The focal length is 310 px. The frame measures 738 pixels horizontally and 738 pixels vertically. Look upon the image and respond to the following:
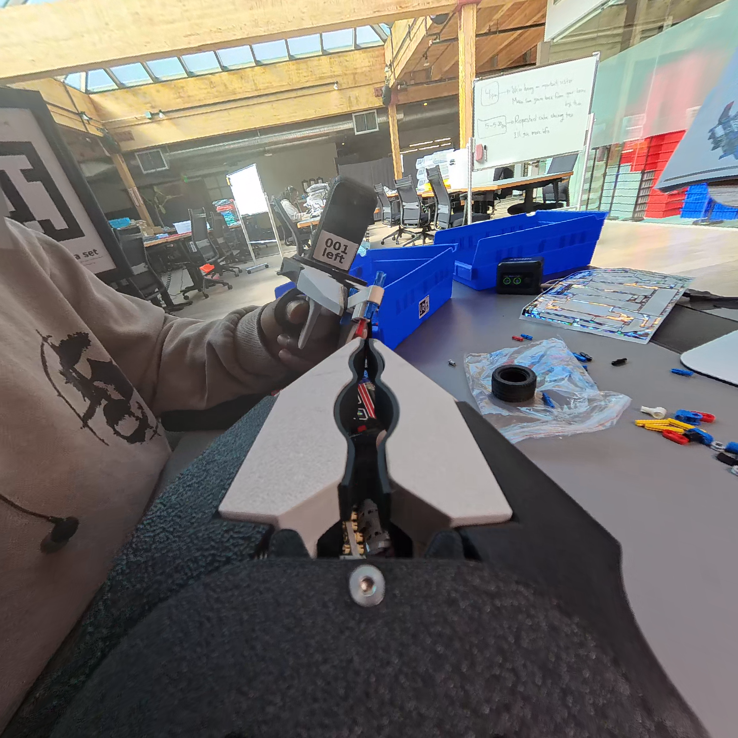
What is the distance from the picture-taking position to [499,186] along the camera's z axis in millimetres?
2885

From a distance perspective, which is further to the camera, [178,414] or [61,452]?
[178,414]

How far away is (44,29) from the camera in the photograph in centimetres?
349.2

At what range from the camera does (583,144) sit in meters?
2.548

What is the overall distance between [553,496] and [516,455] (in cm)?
1.2

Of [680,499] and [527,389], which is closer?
[680,499]

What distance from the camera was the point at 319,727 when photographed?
0.037m

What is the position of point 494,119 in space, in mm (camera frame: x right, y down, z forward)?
(1009, -2001, 2482)

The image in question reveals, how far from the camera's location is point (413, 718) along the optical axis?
0.038m

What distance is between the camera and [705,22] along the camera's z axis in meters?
3.048

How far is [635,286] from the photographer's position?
465mm

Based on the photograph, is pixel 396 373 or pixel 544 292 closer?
pixel 396 373

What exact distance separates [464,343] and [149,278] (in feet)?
12.563

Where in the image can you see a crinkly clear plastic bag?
(559, 403)

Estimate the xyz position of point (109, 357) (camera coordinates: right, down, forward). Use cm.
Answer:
(-26.3, -1.1, 31.4)

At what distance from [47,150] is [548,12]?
6.872 metres

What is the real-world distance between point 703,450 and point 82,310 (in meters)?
0.572

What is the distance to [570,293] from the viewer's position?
1.613 feet
